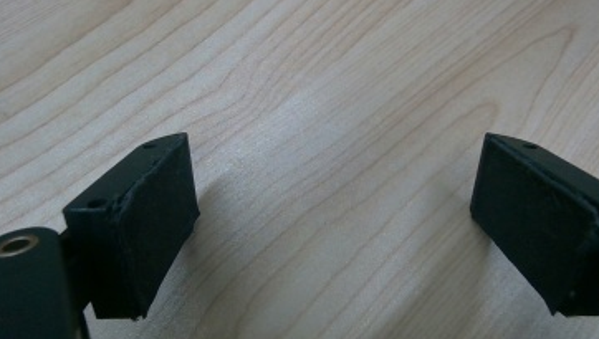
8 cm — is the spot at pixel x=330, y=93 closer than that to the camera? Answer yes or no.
No.
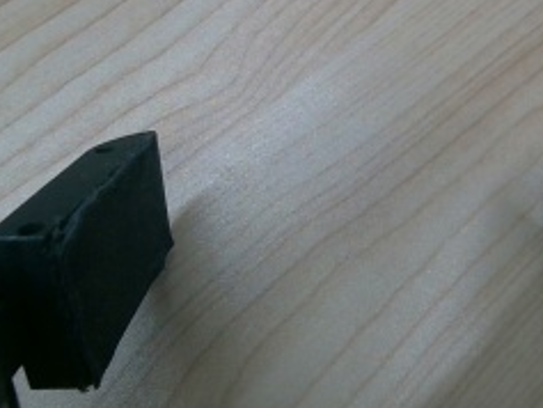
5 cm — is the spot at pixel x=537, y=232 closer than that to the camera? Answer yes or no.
No.
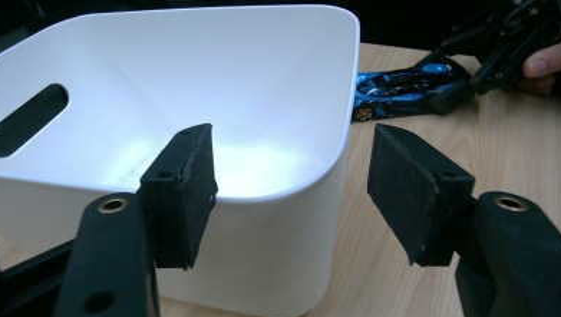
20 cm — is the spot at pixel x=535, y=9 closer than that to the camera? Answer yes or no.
No.
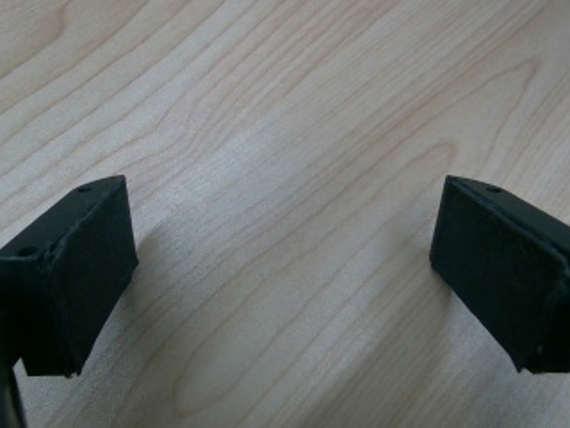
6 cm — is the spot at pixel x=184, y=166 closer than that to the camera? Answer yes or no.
No.
